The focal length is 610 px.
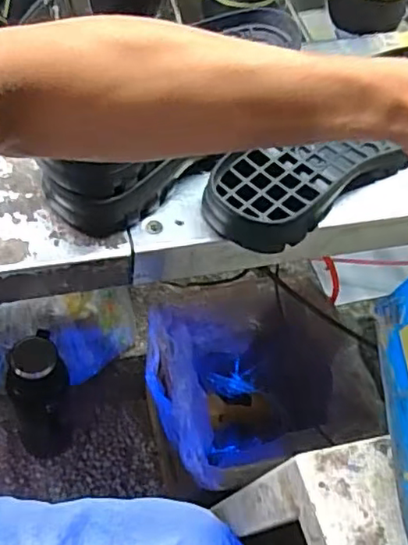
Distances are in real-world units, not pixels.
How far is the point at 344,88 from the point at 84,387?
2.984ft

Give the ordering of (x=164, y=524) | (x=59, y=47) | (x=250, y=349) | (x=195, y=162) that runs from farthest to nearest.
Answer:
(x=250, y=349) > (x=164, y=524) > (x=195, y=162) > (x=59, y=47)

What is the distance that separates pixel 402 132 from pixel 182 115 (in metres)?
0.117

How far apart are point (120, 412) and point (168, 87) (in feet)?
2.919

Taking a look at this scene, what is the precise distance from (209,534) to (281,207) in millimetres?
324

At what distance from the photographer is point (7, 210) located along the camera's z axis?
0.482 metres

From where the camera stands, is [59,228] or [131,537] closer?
[59,228]

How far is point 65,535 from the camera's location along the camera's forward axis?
1.753 feet

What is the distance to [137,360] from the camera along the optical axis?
117.8cm

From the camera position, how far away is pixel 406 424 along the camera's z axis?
0.396 metres

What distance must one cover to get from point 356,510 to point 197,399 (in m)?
0.426

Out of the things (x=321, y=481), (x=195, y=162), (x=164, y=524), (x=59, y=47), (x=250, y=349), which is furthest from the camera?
(x=250, y=349)

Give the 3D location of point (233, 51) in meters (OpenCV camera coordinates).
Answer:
(0.015, -0.120, 0.333)

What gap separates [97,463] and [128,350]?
0.223 m

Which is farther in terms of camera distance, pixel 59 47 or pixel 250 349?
pixel 250 349

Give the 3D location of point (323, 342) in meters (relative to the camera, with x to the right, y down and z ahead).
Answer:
(0.182, 0.109, 0.990)

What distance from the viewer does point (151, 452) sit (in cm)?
109.8

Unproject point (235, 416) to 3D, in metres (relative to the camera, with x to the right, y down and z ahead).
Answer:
(0.047, 0.232, 1.006)

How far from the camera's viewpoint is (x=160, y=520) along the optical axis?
58.4 centimetres

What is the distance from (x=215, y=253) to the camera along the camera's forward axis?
19.93 inches

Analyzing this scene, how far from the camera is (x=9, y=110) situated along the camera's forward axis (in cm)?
30.8

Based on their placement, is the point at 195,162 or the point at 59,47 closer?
the point at 59,47

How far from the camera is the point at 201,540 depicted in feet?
1.919
